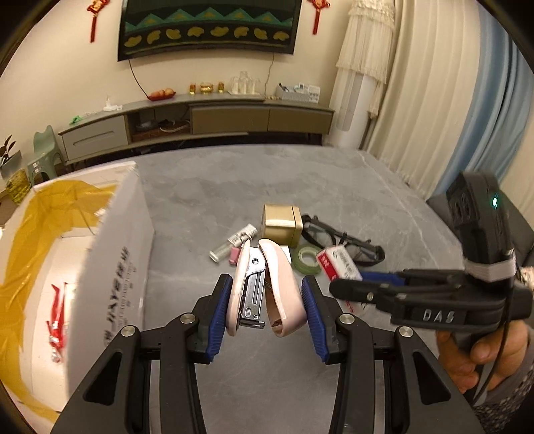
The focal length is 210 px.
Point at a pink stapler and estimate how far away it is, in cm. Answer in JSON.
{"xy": [264, 265], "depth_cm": 11.6}
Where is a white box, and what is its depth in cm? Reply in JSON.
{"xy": [100, 262], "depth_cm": 12.4}
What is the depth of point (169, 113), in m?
1.39
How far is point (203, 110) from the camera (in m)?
1.20
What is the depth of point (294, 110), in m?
1.40
